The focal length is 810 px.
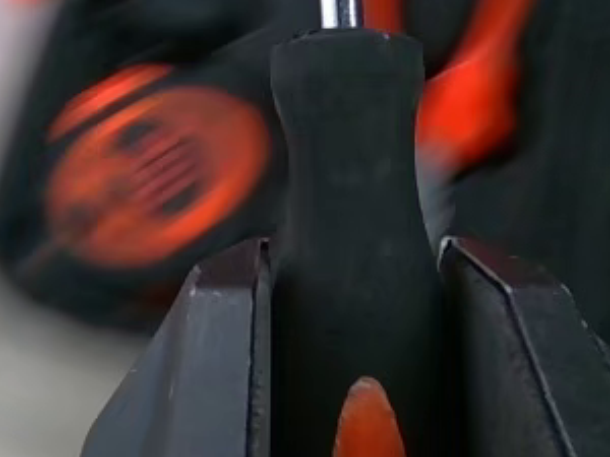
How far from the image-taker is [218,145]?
19.2 cm

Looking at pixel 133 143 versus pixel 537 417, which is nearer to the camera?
pixel 537 417

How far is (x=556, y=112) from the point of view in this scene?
0.594ft

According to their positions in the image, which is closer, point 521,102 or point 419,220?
point 419,220

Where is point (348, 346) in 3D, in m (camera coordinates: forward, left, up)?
(0.081, -0.004, -0.012)

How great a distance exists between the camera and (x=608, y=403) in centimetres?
6.4

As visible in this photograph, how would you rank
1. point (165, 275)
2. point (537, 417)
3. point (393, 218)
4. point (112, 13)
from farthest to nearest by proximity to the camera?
point (112, 13)
point (165, 275)
point (393, 218)
point (537, 417)

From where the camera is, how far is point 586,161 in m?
0.18

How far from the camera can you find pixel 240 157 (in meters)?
0.19

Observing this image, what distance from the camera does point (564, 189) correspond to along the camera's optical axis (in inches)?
6.88

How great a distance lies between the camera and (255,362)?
0.07m

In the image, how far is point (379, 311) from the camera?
0.08 m

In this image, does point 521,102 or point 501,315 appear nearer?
point 501,315

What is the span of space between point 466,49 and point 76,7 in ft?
0.35

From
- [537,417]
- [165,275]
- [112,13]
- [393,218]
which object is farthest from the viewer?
[112,13]

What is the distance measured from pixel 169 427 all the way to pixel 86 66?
16.5cm

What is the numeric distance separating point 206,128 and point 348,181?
0.11m

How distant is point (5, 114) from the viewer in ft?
0.79

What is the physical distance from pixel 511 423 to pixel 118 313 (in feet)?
0.41

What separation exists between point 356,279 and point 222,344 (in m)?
0.02

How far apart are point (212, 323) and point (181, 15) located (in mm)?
157

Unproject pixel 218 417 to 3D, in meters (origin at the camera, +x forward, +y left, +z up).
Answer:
(0.062, 0.007, -0.015)

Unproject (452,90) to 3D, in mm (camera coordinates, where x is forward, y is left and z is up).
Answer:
(189, -34, 33)
